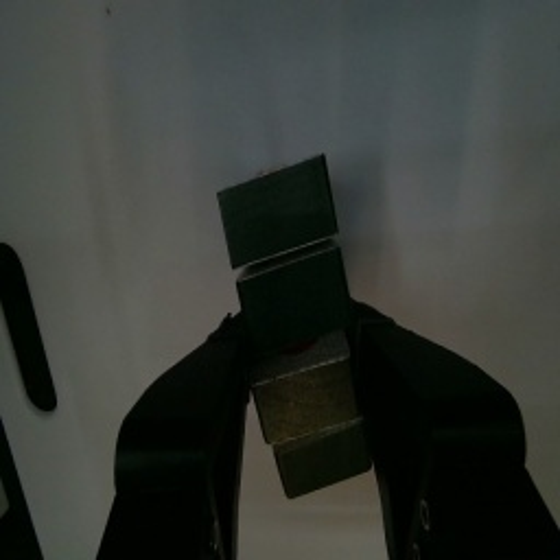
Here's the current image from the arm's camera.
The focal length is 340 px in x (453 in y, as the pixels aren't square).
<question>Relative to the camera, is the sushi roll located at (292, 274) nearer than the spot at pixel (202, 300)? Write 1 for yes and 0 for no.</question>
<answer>1</answer>
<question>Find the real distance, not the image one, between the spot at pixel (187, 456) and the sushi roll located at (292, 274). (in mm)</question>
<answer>46 mm</answer>
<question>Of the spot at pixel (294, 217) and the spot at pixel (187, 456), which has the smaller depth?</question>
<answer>the spot at pixel (187, 456)</answer>
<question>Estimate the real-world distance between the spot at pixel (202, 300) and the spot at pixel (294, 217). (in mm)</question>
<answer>82 mm</answer>
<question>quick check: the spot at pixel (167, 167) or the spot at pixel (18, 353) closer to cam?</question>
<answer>the spot at pixel (167, 167)</answer>
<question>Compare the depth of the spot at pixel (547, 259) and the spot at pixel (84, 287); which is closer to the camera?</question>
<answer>the spot at pixel (547, 259)</answer>
